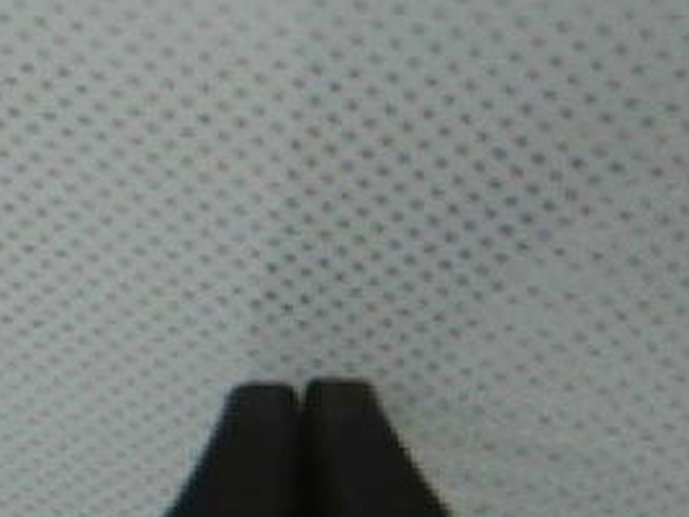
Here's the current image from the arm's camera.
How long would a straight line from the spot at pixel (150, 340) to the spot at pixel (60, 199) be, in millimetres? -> approximately 19 mm
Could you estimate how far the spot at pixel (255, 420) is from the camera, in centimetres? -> approximately 10.8 cm
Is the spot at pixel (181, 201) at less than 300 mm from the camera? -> yes
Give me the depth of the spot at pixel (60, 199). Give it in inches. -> approximately 5.6 in
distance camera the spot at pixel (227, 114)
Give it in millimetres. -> approximately 134 mm
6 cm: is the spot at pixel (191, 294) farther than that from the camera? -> yes
